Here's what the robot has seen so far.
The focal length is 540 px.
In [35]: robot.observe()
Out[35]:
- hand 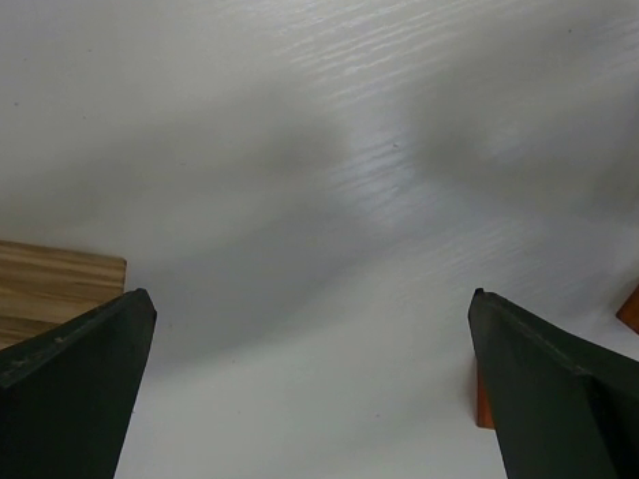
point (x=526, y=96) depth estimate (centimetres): 19.5
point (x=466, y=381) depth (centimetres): 25.8
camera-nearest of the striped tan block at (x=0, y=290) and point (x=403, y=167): striped tan block at (x=0, y=290)
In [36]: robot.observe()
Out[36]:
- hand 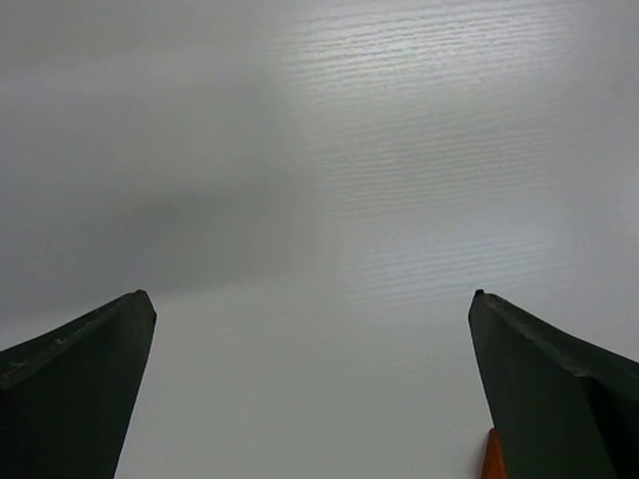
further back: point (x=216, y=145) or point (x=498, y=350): point (x=216, y=145)
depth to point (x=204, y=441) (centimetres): 31.7
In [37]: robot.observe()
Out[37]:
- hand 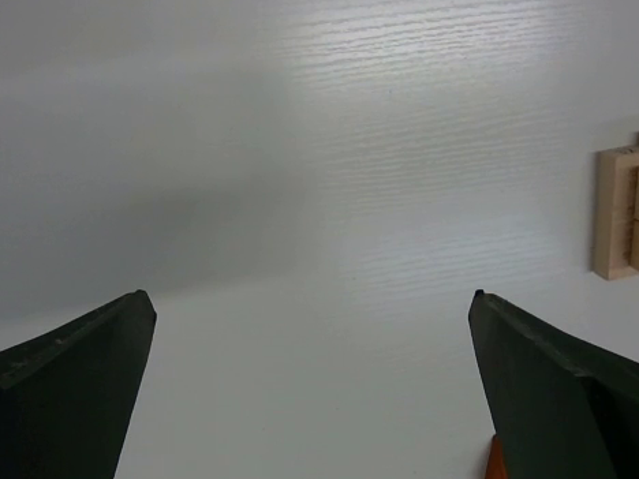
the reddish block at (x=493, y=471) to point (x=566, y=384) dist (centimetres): 31.0
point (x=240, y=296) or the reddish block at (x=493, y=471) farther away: reddish block at (x=493, y=471)
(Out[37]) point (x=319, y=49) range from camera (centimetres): 24.4
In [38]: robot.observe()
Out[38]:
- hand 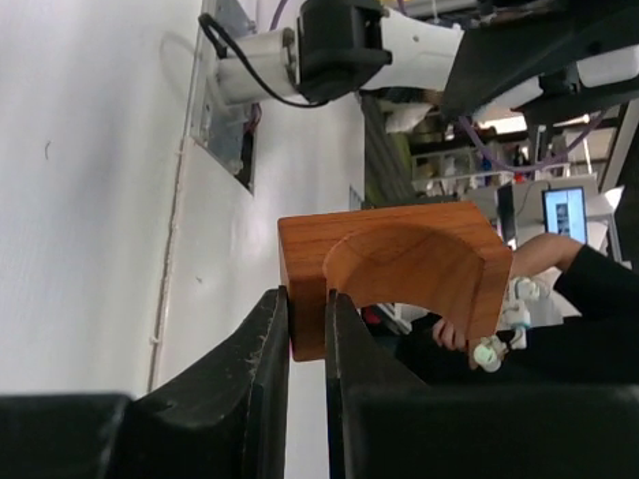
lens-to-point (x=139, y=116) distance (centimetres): 42.0
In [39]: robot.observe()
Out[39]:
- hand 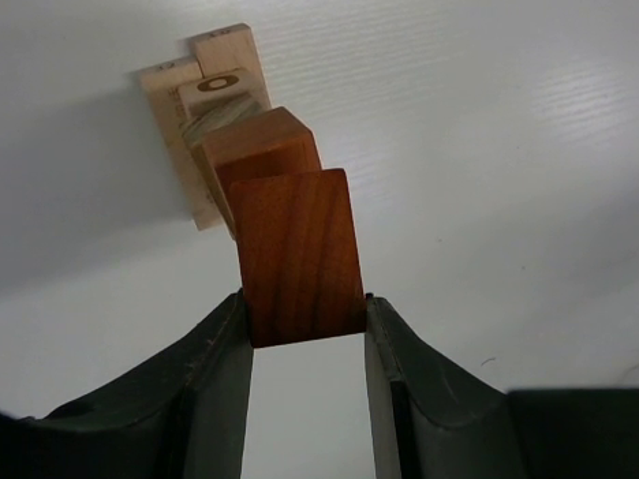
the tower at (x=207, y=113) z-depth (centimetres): 19.4
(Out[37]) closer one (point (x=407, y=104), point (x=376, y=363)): point (x=407, y=104)
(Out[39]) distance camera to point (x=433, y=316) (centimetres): 35.1
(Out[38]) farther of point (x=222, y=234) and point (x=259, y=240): point (x=259, y=240)
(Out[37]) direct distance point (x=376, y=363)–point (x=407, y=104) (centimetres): 14.9
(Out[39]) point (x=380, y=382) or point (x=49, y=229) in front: point (x=380, y=382)
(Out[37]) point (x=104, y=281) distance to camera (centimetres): 26.6
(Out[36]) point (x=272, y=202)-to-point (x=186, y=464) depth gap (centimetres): 4.6
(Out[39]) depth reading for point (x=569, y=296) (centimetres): 38.8
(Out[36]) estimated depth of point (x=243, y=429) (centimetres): 31.9
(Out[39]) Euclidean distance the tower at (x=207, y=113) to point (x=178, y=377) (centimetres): 12.9
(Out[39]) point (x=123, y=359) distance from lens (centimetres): 29.0
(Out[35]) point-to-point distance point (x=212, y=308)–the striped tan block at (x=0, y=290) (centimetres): 7.3
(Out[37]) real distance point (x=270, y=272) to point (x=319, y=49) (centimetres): 11.3
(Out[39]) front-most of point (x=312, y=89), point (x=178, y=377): point (x=178, y=377)
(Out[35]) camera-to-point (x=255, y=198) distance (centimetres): 18.7
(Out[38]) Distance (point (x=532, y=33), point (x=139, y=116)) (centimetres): 29.5
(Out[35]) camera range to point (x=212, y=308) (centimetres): 20.3
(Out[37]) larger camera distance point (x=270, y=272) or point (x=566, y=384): point (x=270, y=272)
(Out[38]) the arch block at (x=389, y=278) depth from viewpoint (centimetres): 16.2
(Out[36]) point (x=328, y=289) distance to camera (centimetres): 29.7
